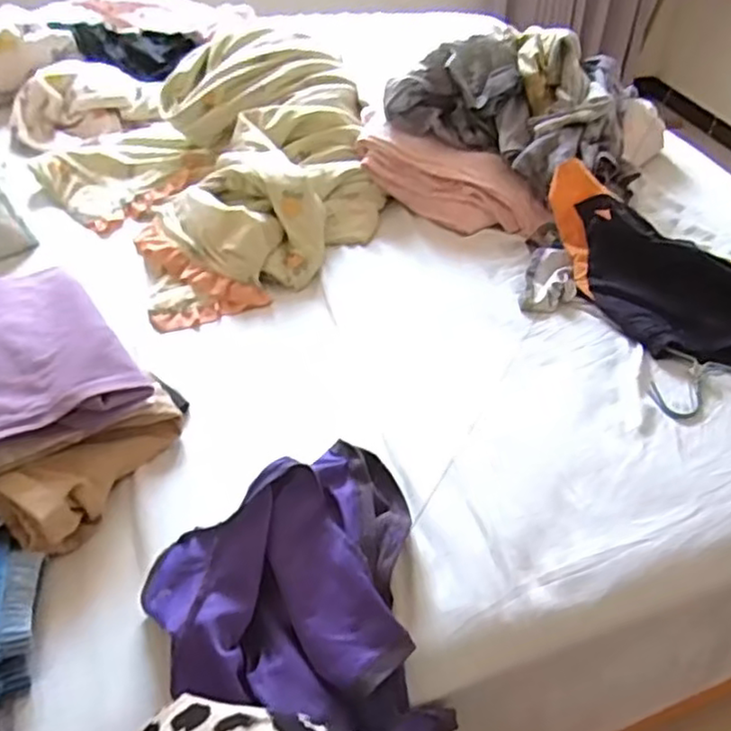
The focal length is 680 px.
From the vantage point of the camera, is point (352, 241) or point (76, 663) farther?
point (352, 241)

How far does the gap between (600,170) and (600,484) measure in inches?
23.50

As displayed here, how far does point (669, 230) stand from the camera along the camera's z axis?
1.138 meters

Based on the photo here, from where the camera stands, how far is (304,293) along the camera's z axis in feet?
3.188

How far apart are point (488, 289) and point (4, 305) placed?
58.8cm

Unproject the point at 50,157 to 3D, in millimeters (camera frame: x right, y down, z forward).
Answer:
(-493, -328, 1170)

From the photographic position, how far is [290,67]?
120.3 centimetres

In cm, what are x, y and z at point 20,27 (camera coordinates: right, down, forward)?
(-64.9, -64.2, 142.5)

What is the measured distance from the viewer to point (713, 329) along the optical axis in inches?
34.28

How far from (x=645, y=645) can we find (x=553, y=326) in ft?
1.397

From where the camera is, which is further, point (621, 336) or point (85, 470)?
point (621, 336)

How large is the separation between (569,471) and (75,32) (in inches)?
52.53

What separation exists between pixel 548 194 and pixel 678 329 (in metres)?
0.314

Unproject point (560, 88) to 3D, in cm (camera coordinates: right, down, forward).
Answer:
(33.8, -47.5, 116.5)

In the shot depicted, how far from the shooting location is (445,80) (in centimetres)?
112.4

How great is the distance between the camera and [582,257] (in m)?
0.986

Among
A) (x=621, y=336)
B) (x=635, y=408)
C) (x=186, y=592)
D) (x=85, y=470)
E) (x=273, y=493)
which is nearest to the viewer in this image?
(x=186, y=592)

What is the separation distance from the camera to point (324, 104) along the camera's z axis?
3.862 feet

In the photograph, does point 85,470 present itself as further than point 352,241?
No

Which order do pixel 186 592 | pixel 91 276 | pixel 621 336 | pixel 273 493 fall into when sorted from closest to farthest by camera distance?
pixel 186 592
pixel 273 493
pixel 621 336
pixel 91 276

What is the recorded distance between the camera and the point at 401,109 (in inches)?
44.49

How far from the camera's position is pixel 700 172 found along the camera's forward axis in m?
1.293

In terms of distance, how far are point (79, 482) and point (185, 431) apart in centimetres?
14.3
